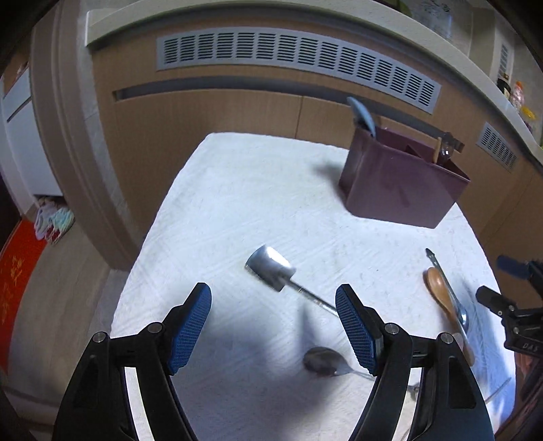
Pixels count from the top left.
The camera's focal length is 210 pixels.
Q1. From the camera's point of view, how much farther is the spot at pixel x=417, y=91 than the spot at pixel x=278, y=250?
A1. Approximately 7.3 cm.

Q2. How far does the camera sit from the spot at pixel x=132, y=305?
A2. The depth is 14.6 cm.

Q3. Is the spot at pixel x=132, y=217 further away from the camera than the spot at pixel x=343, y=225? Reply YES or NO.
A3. YES

